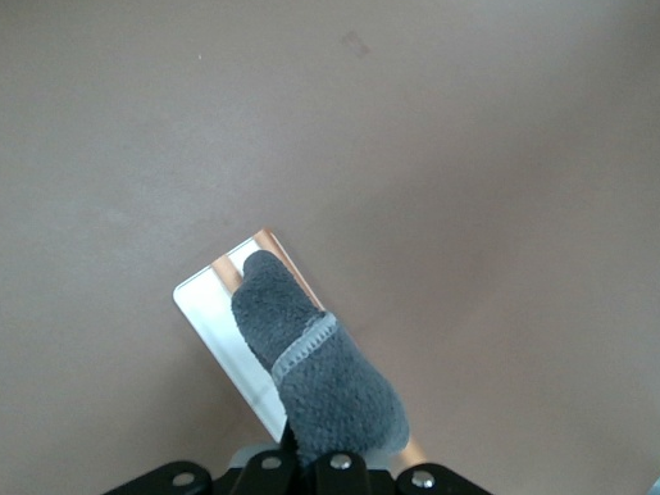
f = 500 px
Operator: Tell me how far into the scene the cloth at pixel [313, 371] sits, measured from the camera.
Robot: The cloth at pixel [313, 371] sits about 13.3 centimeters away.
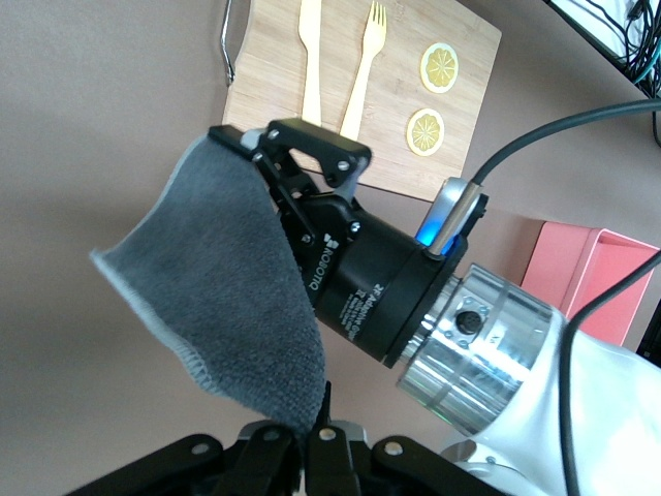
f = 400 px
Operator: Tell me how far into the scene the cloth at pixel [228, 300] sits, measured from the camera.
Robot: The cloth at pixel [228, 300] sits about 15.6 centimeters away.
